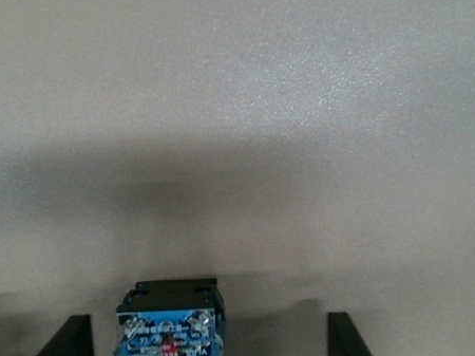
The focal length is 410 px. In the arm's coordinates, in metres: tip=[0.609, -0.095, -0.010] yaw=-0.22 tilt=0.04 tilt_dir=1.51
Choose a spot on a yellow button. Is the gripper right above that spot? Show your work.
Yellow button: pixel (168, 345)
Going straight down, the gripper lands at: (210, 321)
Error right in the picture ≈ -0.013 m
Error up in the picture ≈ 0.003 m
Picture right, in the arm's axes = (cos(yaw), sin(yaw)) = (cos(-0.22), sin(-0.22)) = (0.976, -0.218)
Picture up, in the arm's axes = (-sin(yaw), cos(yaw)) = (0.218, 0.976)
Move = error right * picture right + error up * picture up = -0.013 * (0.976, -0.218) + 0.003 * (0.218, 0.976) = (-0.012, 0.006) m
Goal = tip + move = (0.609, -0.095) + (-0.012, 0.006) = (0.597, -0.089) m
Length of the move = sqrt((-0.012)^2 + 0.006^2) = 0.013 m
Lined up (within 0.02 m)? 0.013 < 0.02, so yes
